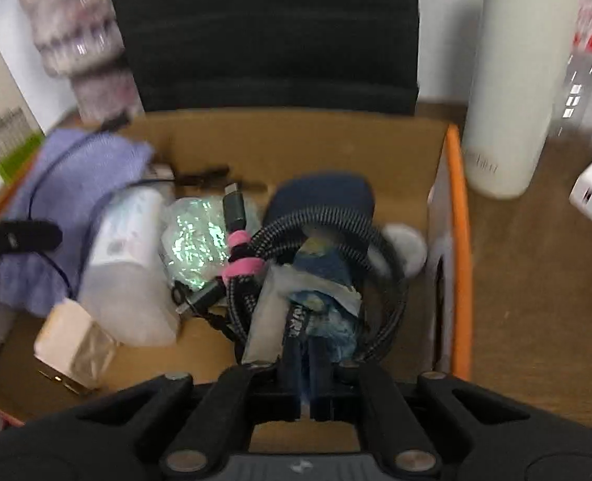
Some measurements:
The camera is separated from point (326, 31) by 251 mm.
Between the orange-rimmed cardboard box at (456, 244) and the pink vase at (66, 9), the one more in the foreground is the orange-rimmed cardboard box.
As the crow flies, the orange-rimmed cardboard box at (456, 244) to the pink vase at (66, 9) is 375 mm.
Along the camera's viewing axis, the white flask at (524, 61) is 187 mm out.
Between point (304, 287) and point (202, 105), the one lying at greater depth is point (202, 105).
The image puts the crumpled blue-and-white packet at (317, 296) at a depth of 173 mm.
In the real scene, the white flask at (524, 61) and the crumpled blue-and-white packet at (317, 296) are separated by 186 mm, point to point.
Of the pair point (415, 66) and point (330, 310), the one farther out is point (415, 66).
